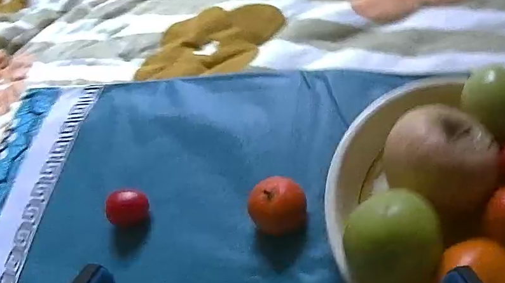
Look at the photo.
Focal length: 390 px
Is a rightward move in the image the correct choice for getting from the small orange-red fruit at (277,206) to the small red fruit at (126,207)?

no

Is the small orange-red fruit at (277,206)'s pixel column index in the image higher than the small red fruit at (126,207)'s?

yes

